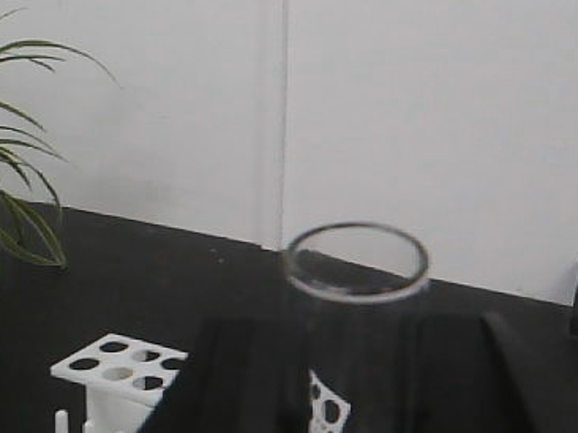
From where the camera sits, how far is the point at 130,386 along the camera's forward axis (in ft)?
1.98

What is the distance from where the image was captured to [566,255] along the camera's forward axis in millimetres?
989

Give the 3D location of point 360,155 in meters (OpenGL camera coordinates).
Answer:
(0.099, 0.084, -1.074)

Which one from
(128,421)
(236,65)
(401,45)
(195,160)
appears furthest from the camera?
(195,160)

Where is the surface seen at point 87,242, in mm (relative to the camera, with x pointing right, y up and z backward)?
(-290, -37, -1163)

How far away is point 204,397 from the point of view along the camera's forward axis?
9.6 centimetres

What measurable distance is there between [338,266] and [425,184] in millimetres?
952

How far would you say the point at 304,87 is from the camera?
3.550 feet

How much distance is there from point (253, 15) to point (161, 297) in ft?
1.34

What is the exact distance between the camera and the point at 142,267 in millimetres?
1078

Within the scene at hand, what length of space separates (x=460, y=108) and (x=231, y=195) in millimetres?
378

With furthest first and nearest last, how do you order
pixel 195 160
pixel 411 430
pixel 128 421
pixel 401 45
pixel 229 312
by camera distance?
pixel 195 160 → pixel 401 45 → pixel 229 312 → pixel 128 421 → pixel 411 430

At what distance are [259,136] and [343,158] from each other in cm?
13.2

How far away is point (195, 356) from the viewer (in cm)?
10.6

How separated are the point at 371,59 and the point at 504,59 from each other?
177mm

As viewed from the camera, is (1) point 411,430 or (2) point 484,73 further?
(2) point 484,73

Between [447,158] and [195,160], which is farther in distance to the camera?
[195,160]

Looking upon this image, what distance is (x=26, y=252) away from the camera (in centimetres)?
107.4

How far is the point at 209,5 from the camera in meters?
1.11

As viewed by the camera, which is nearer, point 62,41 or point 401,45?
point 401,45

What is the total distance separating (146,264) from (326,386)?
1.01 m

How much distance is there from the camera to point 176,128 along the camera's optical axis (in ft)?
3.91

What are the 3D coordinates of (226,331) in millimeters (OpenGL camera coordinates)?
(-9, -16, -110)
